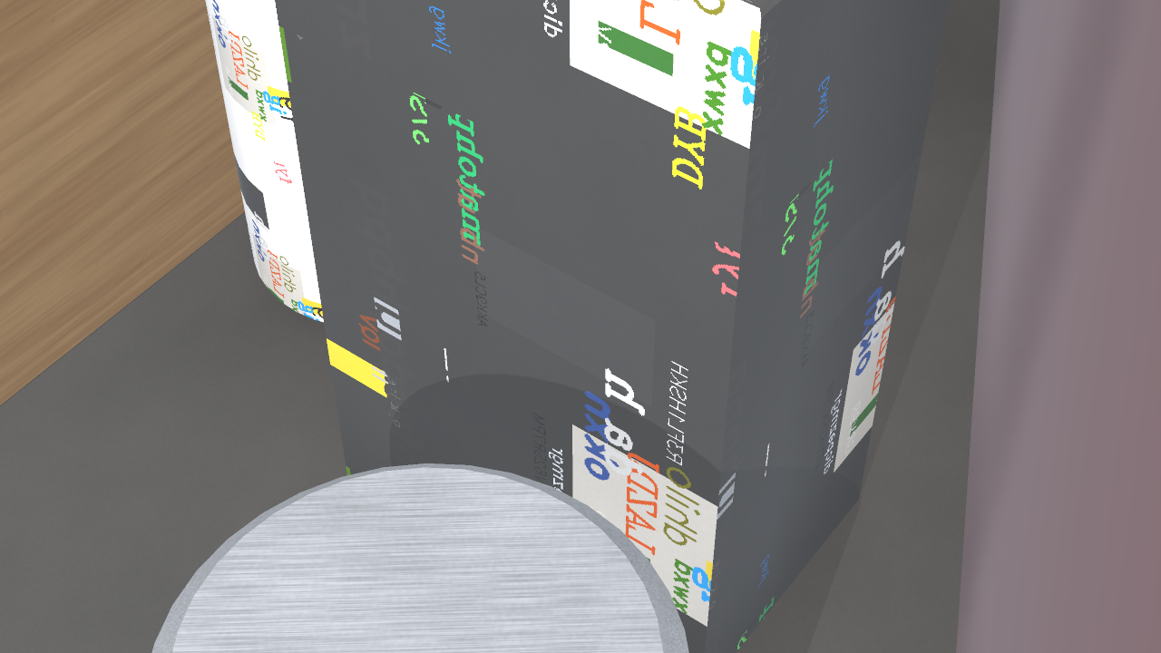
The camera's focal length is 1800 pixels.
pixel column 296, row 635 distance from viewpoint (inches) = 9.6
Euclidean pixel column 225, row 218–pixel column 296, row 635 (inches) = 32.1
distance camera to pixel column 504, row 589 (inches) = 9.8
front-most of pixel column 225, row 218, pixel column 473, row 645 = pixel column 473, row 645
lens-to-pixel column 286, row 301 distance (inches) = 16.9
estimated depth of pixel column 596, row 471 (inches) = 13.2
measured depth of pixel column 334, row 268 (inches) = 13.7
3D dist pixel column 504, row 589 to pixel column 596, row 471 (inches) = 3.5
